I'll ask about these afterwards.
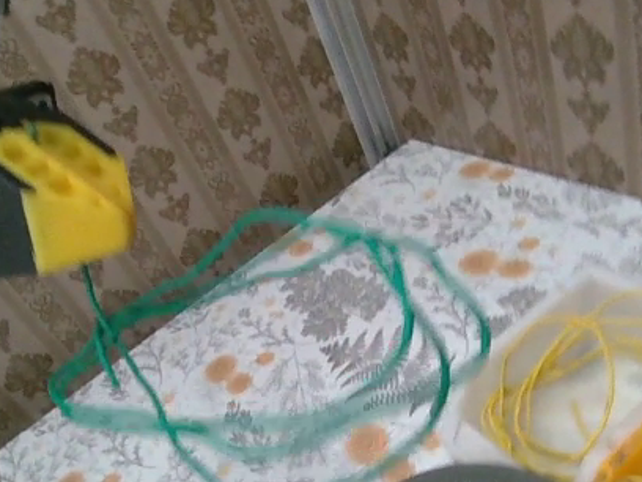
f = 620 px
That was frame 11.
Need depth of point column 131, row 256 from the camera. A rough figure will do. approximately 32 in
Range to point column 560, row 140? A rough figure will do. approximately 27 in
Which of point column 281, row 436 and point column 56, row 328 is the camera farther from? point column 56, row 328
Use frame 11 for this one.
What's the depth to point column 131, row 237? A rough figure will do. approximately 9 in
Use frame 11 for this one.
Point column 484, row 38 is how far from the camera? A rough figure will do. approximately 27 in
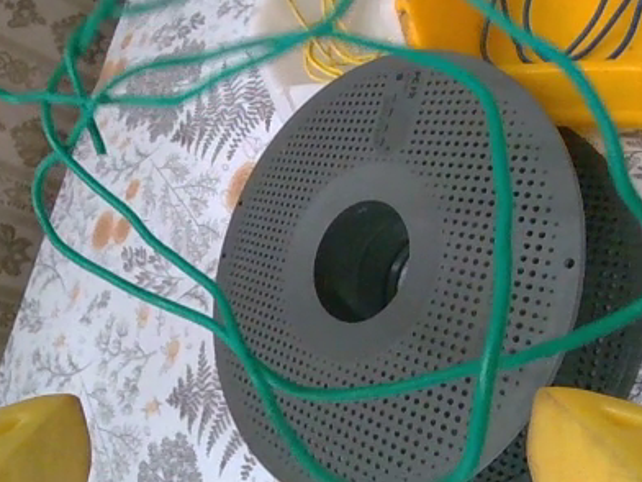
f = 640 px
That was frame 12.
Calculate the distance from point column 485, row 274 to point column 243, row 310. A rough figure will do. approximately 5 in
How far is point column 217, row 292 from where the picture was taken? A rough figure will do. approximately 14 in
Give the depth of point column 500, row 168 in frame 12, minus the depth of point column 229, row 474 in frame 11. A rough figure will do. -13 in
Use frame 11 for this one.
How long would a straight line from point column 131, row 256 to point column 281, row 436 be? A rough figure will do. approximately 14 in
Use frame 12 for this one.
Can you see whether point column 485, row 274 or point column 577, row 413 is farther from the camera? point column 485, row 274
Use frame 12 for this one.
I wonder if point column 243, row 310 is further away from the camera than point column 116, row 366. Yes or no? no
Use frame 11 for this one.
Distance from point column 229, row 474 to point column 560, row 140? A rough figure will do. approximately 20 in
